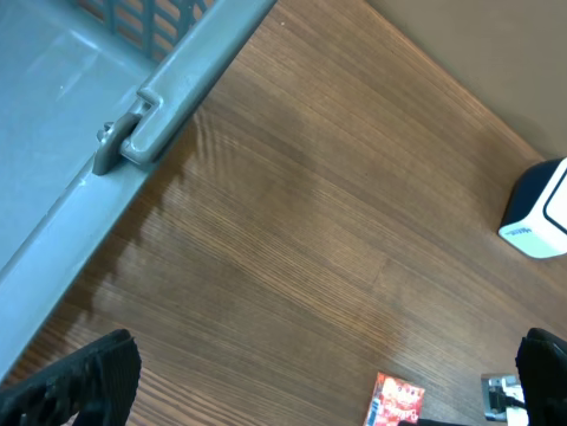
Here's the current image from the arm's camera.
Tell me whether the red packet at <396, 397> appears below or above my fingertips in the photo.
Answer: In the photo, the red packet at <396, 397> is below the fingertips.
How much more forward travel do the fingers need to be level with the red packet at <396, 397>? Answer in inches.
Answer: Something like 9.1 in.
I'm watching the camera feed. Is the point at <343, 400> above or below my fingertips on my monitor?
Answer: The point at <343, 400> appears below the fingertips in the shot.
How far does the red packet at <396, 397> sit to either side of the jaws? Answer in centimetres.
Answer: Best guess: 7.5 cm to the right.
